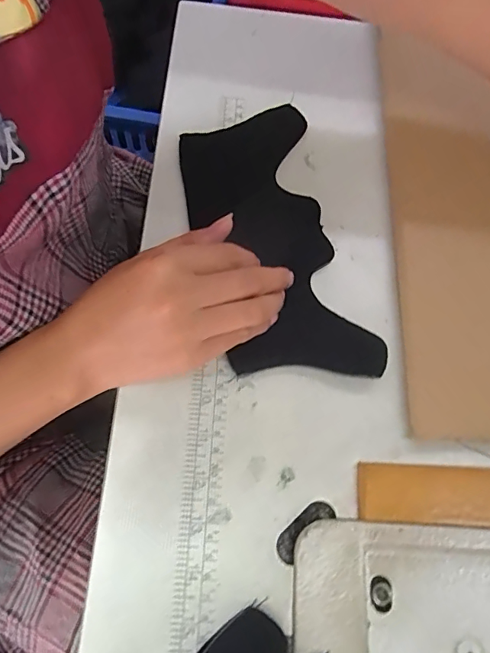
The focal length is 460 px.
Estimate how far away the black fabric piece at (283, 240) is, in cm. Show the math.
Edge pixels: (271, 108), (349, 375)
Actual size ≈ 20.4 cm
Size in the image = sqrt((349 - 271)^2 + (375 - 108)^2) = 278 px
Distance from the camera = focal length * actual size / size in the image = 460 * 20.4 / 278 = 33.8 cm
